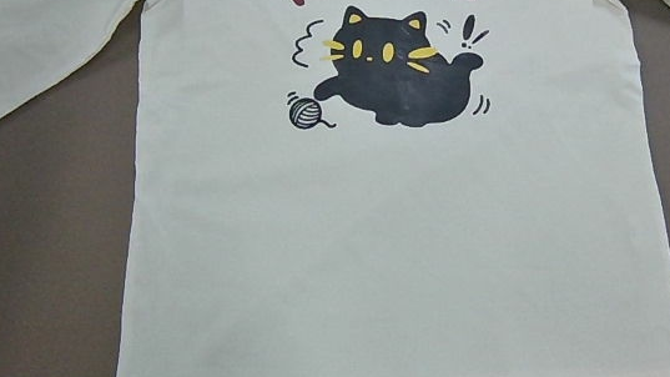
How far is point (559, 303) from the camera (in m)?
0.784
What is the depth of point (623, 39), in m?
0.876
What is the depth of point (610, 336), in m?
0.773
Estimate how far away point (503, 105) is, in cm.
84.6
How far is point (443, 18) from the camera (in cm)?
88.4
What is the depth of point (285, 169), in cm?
82.2
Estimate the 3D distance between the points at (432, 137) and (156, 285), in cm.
28.5
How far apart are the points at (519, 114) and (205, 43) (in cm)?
31.9
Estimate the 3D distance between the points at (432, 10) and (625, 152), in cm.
23.7
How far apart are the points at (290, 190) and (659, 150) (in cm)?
35.3
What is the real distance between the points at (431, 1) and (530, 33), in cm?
10.6
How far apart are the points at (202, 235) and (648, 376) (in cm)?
41.7
